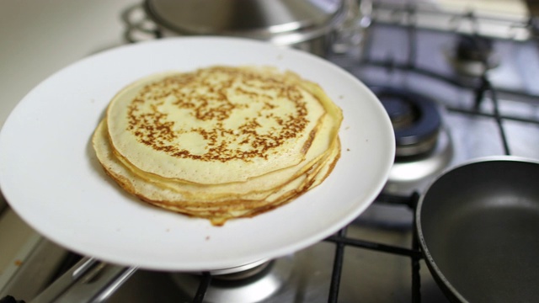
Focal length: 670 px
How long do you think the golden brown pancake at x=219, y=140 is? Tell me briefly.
Roughly 17.9 centimeters.
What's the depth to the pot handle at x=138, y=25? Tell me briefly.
67.3 centimeters or so.
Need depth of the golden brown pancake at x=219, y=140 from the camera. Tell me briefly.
48.9 centimeters or so.
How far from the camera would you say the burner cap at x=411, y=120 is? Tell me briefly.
It's 62.6 centimeters away.
